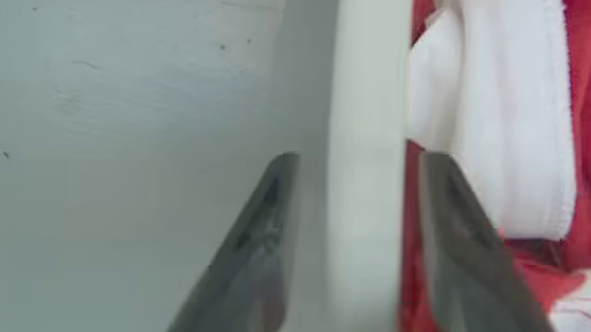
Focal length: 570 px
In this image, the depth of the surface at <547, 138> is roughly 12.4 cm.
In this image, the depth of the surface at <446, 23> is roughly 13.0 cm.
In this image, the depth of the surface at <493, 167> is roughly 12.8 cm.
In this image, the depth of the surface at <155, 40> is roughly 23.3 cm.
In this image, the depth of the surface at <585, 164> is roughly 13.1 cm.
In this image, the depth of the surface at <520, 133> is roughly 12.5 cm.
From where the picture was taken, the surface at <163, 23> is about 23.3 cm away.
